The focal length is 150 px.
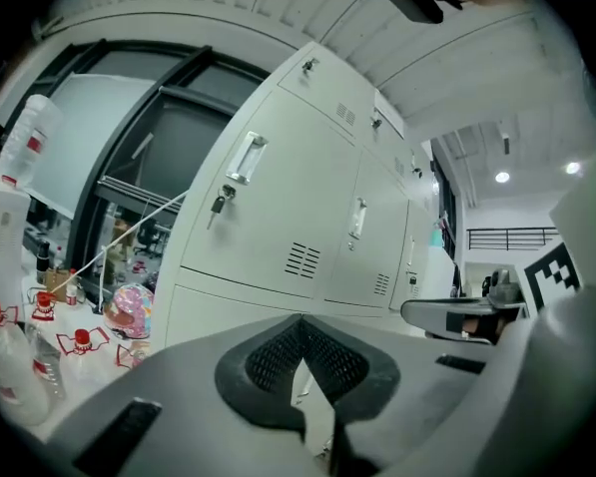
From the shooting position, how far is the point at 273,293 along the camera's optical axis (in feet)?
0.873

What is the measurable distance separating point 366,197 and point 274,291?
13.15 inches

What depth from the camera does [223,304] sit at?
0.228 meters

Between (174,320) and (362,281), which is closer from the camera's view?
(174,320)

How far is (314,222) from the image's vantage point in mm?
307

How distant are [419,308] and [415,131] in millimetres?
1991

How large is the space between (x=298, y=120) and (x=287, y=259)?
31.4cm

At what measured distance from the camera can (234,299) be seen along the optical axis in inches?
9.33

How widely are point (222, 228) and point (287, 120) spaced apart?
267 millimetres

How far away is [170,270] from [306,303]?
0.838ft

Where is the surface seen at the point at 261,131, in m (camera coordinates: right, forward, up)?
(-0.074, 0.259, 0.212)

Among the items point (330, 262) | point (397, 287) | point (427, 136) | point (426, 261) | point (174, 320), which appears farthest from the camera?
point (427, 136)

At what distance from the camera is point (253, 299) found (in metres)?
0.251

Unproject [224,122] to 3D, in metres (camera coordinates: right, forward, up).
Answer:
(-0.560, 0.912, 0.876)

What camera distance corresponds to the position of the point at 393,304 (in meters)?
0.445

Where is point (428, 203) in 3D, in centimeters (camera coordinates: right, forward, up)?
(67.0, 61.6, 18.5)

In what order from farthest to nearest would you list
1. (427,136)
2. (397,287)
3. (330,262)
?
(427,136), (397,287), (330,262)

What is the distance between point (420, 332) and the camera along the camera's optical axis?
1.912 feet

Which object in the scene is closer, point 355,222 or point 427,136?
point 355,222

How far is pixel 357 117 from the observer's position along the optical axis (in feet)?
1.269

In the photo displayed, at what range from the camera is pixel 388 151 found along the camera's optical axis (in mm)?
452

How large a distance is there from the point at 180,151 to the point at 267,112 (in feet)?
3.492

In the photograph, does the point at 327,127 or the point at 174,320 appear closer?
the point at 174,320
